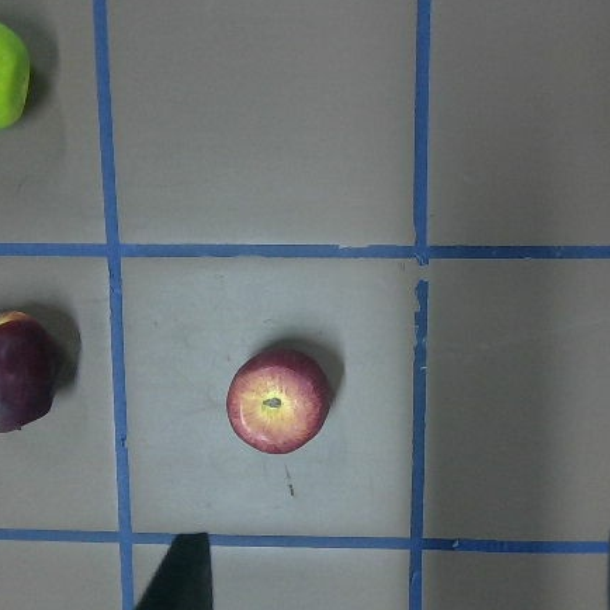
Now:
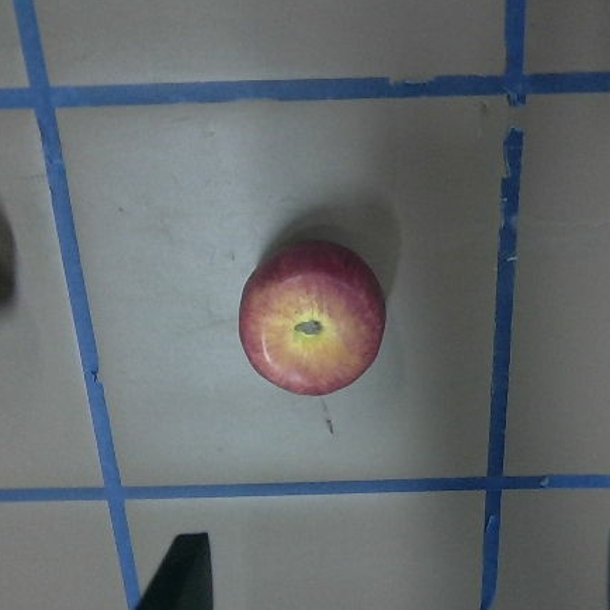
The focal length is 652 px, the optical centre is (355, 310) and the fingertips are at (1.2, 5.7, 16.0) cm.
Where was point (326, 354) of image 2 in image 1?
[283, 421]
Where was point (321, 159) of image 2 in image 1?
[292, 295]
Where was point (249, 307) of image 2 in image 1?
[234, 387]
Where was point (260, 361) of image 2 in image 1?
[238, 424]
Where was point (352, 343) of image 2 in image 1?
[300, 414]
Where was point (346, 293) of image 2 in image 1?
[298, 380]
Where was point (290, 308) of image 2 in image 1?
[260, 388]
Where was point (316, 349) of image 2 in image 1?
[276, 417]
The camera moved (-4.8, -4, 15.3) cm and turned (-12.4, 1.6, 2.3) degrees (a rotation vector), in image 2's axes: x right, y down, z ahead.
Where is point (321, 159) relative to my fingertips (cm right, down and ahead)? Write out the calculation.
Same point in image 1: (292, 295)
Lens distortion: small
With the camera's turn undone = (292, 295) rotated by (12.4, -1.6, -2.3) degrees = (268, 154)
Shift in x = 268 − 321 = -53 px
Pixels from centre = 268 − 355 = -87 px
Depth = (focal length × move right − pixels from centre × move ahead) / shift = (652 × (-4.8) − (-87) × 15.3) / (-53) = (-3129.6 − (-1331.1)) / (-53) = -1798.5 / (-53) = 33.9 cm
Right of the camera = (x − centre x) × depth / focal length = (321 − 355) × 33.9 / 652 = -1.8 cm
Down from the camera = (y − centre y) × depth / focal length = (159 − 310) × 33.9 / 652 = -7.9 cm
Offset = (right, down, depth) − fingertips = (-1.8, -7.9, 33.9) − (1.2, 5.7, 16.0) = (-3.0, -13.6, 17.9) cm
Would closing now pinch that exact spot? no
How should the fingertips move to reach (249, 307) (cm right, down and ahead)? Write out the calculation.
Same point in image 1: (234, 387)
Lens distortion: small
With the camera's turn undone = (234, 387) rotated by (12.4, -1.6, -2.3) degrees = (216, 251)
Shift in y = 251 − 307 = -56 px
Pixels from centre = 251 − 310 = -59 px
Depth = (focal length × move down − pixels from centre × move ahead) / shift = (652 × (-4) − (-59) × 15.3) / (-56) = (-2608 − (-902.7)) / (-56) = -1705.3 / (-56) = 30.5 cm
Right of the camera = (x − centre x) × depth / focal length = (249 − 355) × 30.5 / 652 = -5.0 cm
Down from the camera = (y − centre y) × depth / focal length = (307 − 310) × 30.5 / 652 = -0.1 cm
Offset = (right, down, depth) − fingertips = (-5.0, -0.1, 30.5) − (1.2, 5.7, 16.0) = (-6.2, -5.8, 14.5) cm
Would closing now pinch that exact spot? no
